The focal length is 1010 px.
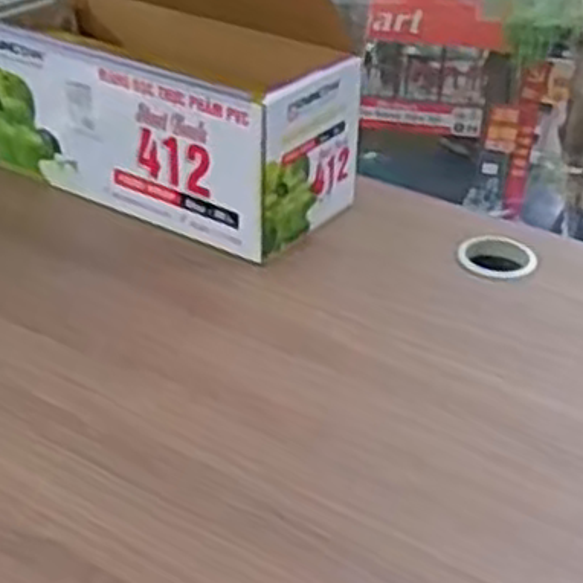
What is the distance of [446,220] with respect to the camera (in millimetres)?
913

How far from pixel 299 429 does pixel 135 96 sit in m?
0.336

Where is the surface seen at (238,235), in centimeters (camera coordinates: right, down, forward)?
(-4.4, -4.7, 84.6)

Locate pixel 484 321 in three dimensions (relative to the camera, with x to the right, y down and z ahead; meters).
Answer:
(0.154, 0.024, 0.802)

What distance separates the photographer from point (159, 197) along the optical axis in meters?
0.880

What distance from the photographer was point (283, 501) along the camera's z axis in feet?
2.037

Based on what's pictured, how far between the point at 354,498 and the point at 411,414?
99 mm

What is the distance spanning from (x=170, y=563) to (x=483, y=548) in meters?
0.181

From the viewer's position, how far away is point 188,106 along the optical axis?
0.814m

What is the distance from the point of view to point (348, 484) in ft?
2.095

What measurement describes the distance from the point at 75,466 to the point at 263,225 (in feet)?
0.971

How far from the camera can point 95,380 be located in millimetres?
694

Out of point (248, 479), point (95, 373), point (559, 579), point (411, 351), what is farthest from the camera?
point (411, 351)

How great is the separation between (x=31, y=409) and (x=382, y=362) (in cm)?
26.7

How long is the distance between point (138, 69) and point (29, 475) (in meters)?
0.381

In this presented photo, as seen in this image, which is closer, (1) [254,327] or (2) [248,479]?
(2) [248,479]

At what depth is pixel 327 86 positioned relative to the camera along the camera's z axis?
83.8cm

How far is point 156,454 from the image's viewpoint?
2.082 ft

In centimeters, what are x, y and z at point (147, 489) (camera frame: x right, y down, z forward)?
(-8.6, 11.7, 60.5)

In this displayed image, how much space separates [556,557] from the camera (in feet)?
1.909

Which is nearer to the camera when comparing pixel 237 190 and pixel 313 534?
pixel 313 534

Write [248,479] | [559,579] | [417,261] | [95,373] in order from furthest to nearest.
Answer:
[417,261]
[95,373]
[248,479]
[559,579]

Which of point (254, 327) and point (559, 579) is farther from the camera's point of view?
point (254, 327)
